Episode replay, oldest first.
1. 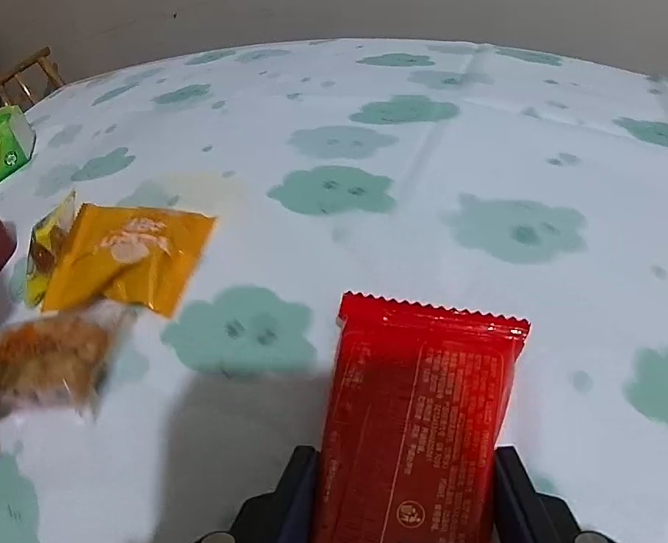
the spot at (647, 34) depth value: 73.1 cm
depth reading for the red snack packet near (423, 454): 10.5 cm
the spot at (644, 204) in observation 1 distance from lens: 18.9 cm
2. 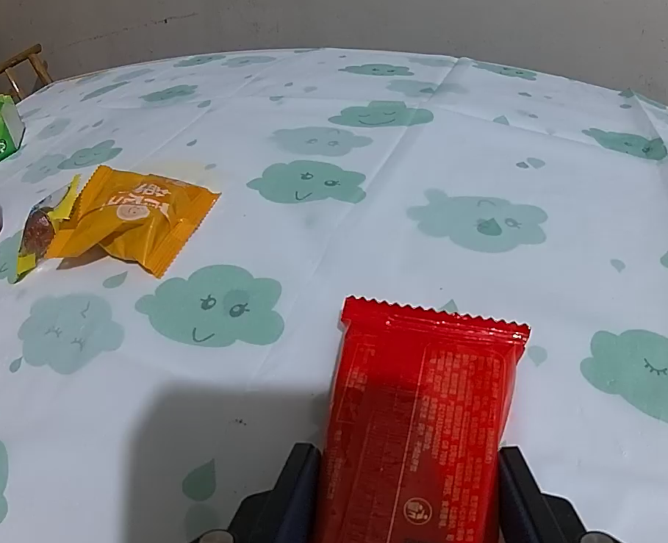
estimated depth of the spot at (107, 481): 12.4 cm
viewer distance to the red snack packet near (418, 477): 10.1 cm
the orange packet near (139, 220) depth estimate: 19.9 cm
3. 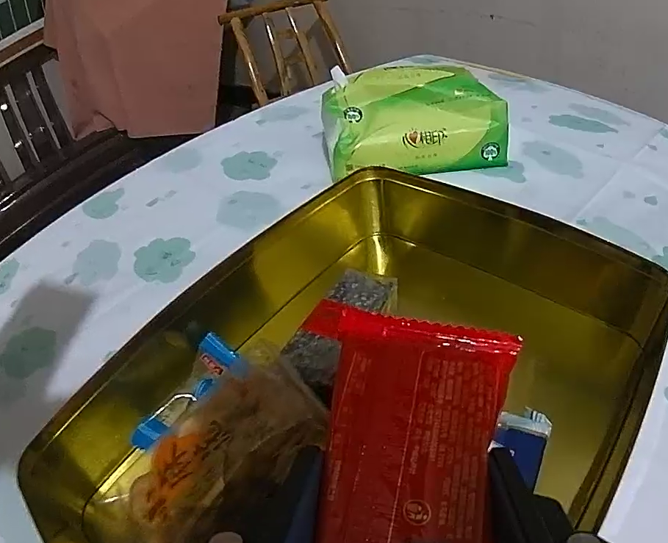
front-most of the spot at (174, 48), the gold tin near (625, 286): the gold tin near (625, 286)
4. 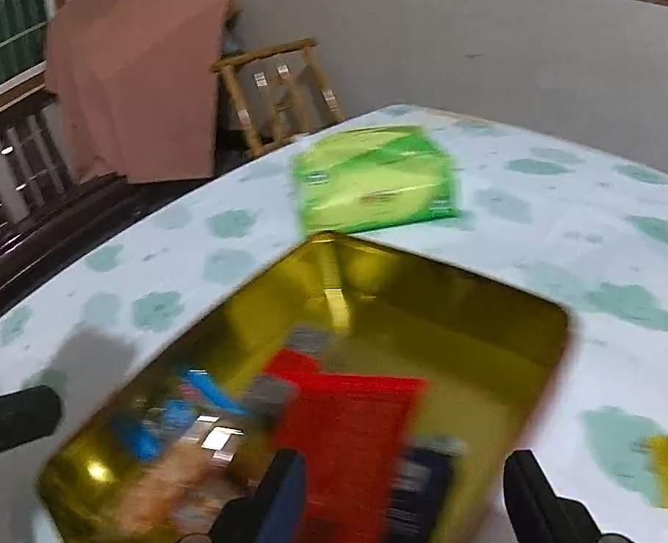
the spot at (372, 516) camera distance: 13.4 cm
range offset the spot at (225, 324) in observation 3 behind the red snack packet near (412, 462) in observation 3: 10.6 cm
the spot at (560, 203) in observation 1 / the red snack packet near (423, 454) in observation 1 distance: 15.0 cm
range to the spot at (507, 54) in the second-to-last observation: 113.4 cm
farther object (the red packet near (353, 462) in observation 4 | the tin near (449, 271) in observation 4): the tin
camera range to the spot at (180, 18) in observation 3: 167.2 cm
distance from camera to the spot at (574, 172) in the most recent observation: 42.8 cm
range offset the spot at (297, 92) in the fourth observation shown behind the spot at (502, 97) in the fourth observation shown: 44.0 cm
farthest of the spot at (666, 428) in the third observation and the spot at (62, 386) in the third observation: the spot at (62, 386) in the third observation
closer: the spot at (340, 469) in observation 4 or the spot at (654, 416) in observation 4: the spot at (340, 469) in observation 4
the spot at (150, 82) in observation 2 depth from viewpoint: 46.3 cm
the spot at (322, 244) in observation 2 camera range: 19.9 cm
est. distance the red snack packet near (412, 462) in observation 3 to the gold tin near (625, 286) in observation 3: 13.9 cm
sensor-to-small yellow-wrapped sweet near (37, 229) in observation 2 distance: 20.6 cm
